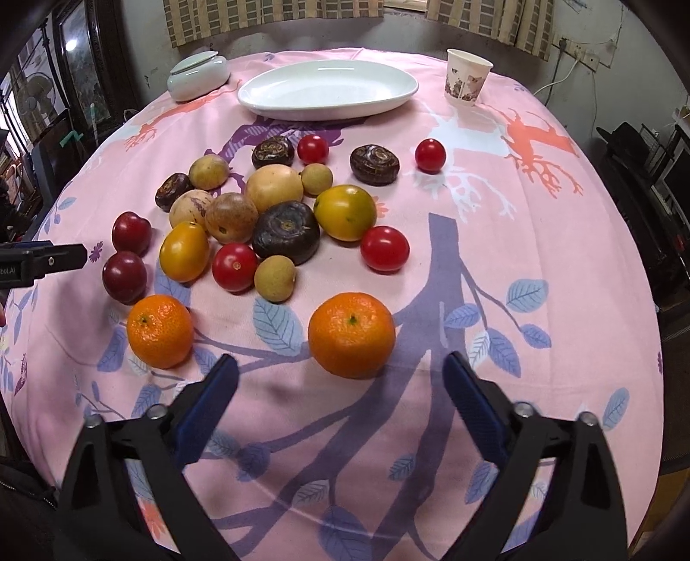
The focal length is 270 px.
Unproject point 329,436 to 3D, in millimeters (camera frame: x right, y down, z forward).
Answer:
(-6, 83, 125)

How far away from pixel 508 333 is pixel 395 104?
0.269 m

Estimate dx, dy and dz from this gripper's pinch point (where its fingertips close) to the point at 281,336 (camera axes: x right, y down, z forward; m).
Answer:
(-0.037, -0.004, 0.027)

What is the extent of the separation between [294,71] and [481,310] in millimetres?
464

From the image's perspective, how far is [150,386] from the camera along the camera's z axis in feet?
0.426

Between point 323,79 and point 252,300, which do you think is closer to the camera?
point 252,300

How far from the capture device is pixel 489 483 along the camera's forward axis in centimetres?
10.3

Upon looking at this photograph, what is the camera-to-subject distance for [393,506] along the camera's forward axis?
10.4 cm

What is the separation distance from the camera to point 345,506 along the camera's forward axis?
105mm

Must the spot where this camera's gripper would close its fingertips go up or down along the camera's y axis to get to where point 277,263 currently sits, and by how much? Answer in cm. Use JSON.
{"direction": "up", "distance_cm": 4.7}

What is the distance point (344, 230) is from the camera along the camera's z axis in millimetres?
168

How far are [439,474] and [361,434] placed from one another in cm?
5.2

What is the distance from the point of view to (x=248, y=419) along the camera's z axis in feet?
0.423

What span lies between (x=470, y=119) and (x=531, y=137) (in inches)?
3.62

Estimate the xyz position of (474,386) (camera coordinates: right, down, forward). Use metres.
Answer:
(0.047, 0.037, 0.080)

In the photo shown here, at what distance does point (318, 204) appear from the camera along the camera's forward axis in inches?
6.66

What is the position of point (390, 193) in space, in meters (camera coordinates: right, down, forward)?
(0.041, -0.074, 0.213)

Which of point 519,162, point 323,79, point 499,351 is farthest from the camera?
point 323,79

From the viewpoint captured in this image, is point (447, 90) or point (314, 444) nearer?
point (314, 444)

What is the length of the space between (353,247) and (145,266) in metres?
0.179

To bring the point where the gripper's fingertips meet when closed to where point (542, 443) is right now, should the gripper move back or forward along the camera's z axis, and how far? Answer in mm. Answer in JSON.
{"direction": "back", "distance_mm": 82}

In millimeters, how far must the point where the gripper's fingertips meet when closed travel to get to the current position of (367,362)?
13

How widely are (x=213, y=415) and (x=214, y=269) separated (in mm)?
100

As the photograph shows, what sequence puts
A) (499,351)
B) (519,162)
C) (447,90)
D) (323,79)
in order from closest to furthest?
(499,351)
(519,162)
(447,90)
(323,79)

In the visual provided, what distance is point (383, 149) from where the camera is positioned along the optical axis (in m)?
0.215

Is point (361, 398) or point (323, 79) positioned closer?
point (361, 398)

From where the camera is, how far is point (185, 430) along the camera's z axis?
59mm
